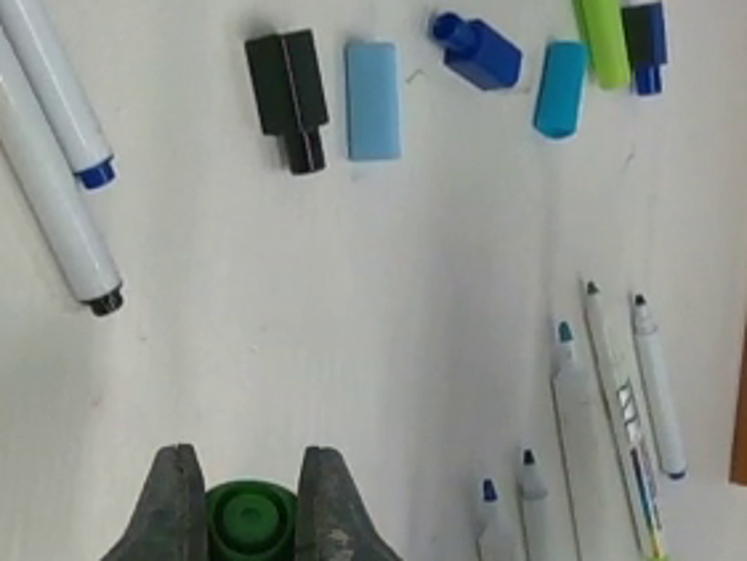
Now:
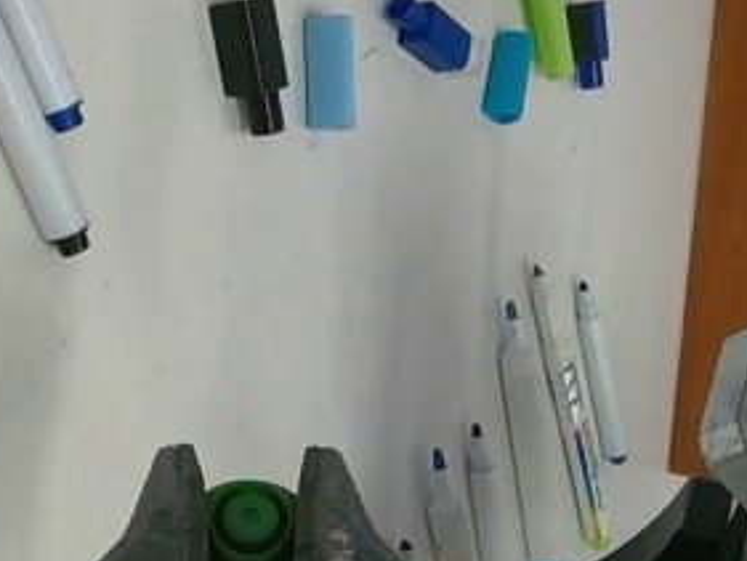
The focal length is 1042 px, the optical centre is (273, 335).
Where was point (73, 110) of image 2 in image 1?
[103, 166]
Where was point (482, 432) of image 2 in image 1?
[534, 458]
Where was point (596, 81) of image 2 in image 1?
[654, 86]
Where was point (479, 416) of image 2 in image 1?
[531, 442]
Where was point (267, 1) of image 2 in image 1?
[305, 35]
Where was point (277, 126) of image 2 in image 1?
[318, 163]
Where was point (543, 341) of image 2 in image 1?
[598, 360]
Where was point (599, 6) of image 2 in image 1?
[656, 8]
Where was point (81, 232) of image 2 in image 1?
[114, 291]
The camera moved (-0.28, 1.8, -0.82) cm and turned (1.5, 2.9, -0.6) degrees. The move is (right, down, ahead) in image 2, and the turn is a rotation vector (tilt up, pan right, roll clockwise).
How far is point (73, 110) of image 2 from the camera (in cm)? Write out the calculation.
In image 1: (103, 166)
Lens distortion: small
Corrected for the turn = (103, 166) rotated by (-1.5, -2.9, 0.6) degrees = (51, 190)
Parallax in y = 190 − 110 = 80 px
Pixels from centre = 190 − 335 = -145 px
Depth = (focal length × move down − pixels from centre × move ahead) ÷ parallax = (1042 × 1.8 − (-145) × (-0.82)) ÷ 80 = (1875.6 − 118.9) ÷ 80 = 1756.7 ÷ 80 = 22.0 cm
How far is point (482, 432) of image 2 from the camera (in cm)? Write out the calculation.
In image 1: (534, 458)
Lens distortion: small
Corrected for the turn = (534, 458) rotated by (-1.5, -2.9, 0.6) degrees = (478, 487)
Parallax in y = 487 − 432 = 55 px
Pixels from centre = 487 − 335 = 152 px
Depth = (focal length × move down − pixels from centre × move ahead) ÷ parallax = (1042 × 1.8 − 152 × (-0.82)) ÷ 55 = (1875.6 − (-124.64)) ÷ 55 = 2000.24 ÷ 55 = 36.4 cm
